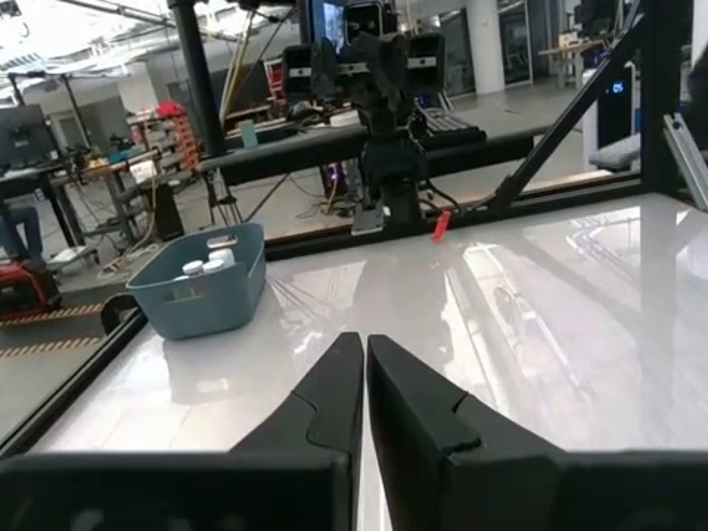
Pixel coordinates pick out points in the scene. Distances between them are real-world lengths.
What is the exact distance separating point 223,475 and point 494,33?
4137mm

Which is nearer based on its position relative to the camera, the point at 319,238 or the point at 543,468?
the point at 543,468

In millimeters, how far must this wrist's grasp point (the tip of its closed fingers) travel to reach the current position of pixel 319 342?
299

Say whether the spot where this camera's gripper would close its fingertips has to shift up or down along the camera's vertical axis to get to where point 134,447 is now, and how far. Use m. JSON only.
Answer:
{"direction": "down", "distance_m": 0.113}

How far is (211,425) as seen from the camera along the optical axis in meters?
0.339

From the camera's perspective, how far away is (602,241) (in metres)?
0.451

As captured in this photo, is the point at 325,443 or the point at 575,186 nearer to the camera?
the point at 325,443

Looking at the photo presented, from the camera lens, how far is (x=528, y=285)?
41.3 centimetres

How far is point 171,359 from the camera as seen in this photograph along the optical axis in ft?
1.406

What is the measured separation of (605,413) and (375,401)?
24.4 cm

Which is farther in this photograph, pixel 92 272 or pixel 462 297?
pixel 92 272

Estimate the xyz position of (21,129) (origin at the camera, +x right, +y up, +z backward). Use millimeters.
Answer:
(-2386, 979, -3246)

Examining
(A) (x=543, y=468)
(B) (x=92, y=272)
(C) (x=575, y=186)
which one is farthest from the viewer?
(B) (x=92, y=272)

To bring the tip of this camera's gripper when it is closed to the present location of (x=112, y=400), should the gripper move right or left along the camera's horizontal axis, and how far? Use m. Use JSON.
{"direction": "left", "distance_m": 0.208}

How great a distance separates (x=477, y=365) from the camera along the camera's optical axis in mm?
340

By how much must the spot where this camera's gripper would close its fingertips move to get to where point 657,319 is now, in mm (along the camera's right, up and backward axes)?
(206, -17, -233)

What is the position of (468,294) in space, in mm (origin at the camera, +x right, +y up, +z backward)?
(98, -25, -421)

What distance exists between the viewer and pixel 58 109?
156.33 inches

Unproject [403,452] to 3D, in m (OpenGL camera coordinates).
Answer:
(0.008, -0.029, -0.075)

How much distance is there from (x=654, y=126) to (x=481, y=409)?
0.697 m

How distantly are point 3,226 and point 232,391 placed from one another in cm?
340.3

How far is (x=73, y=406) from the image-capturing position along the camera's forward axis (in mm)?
395

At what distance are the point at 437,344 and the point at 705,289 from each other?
19.6 centimetres

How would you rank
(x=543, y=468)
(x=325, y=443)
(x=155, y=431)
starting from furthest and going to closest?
(x=155, y=431)
(x=325, y=443)
(x=543, y=468)

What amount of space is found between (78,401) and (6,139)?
365.8cm

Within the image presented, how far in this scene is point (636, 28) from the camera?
2.010ft

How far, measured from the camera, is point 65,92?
392.7 centimetres
